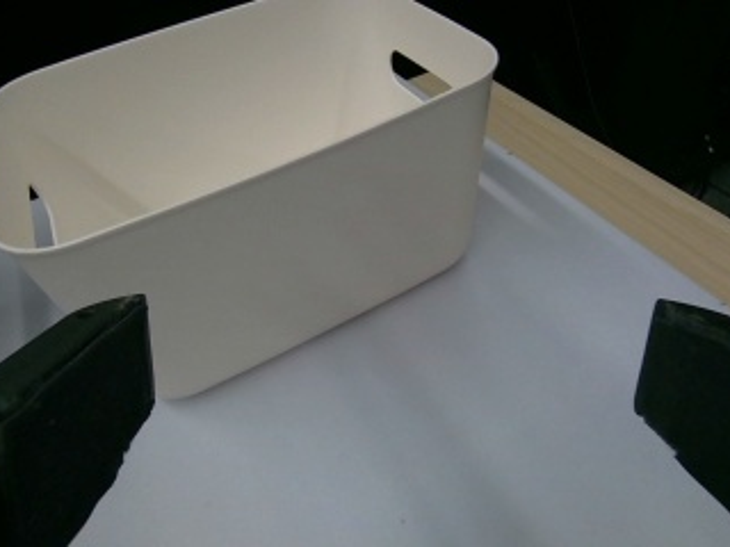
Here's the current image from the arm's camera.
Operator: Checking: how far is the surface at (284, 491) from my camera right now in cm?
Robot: 26.5 cm
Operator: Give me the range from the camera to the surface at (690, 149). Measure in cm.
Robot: 129.3 cm
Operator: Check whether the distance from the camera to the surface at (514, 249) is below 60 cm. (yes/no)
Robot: yes
